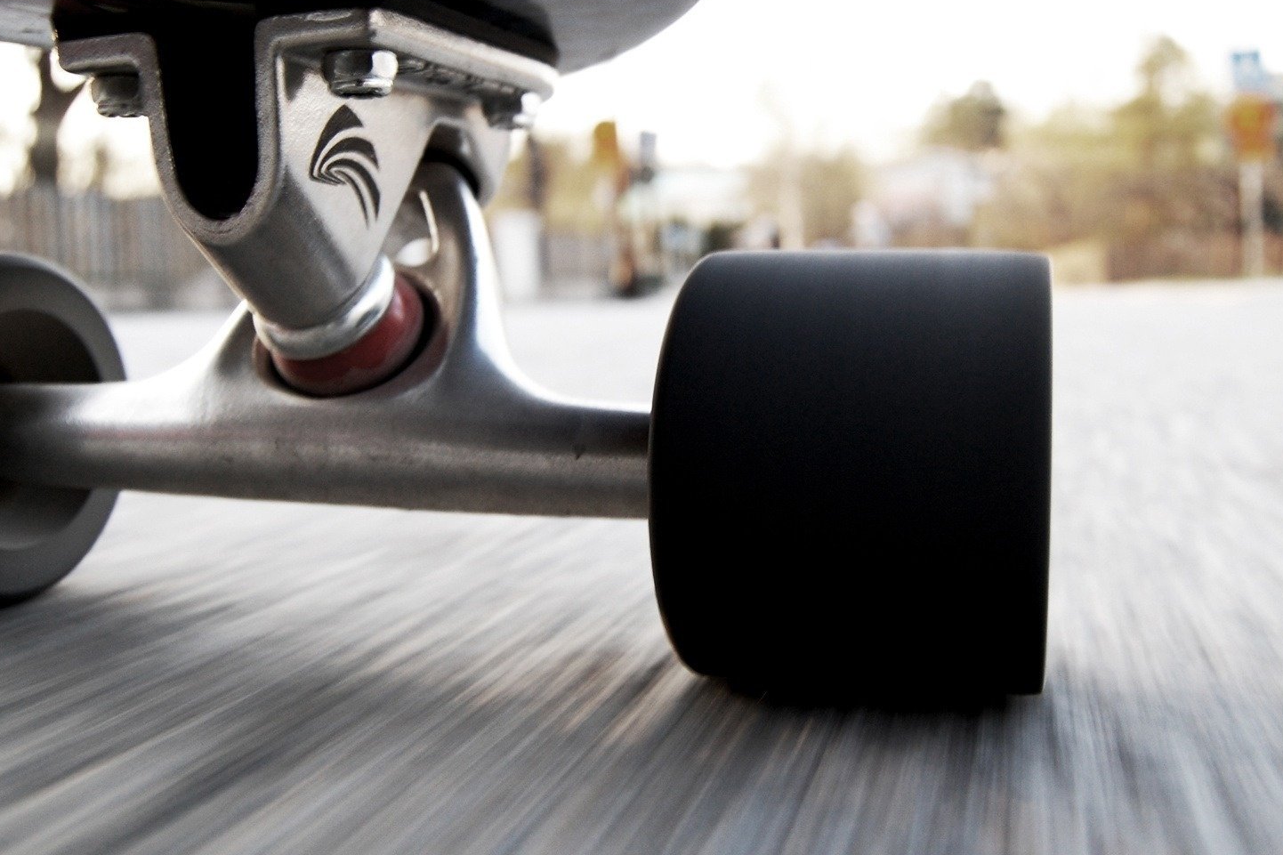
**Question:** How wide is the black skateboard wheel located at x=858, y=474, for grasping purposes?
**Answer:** Just about 6.2 cm.

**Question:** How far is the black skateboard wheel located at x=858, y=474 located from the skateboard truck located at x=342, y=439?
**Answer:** About 8.3 cm, straight-line.

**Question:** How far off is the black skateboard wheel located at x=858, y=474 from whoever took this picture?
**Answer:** Maybe 30.7 cm.

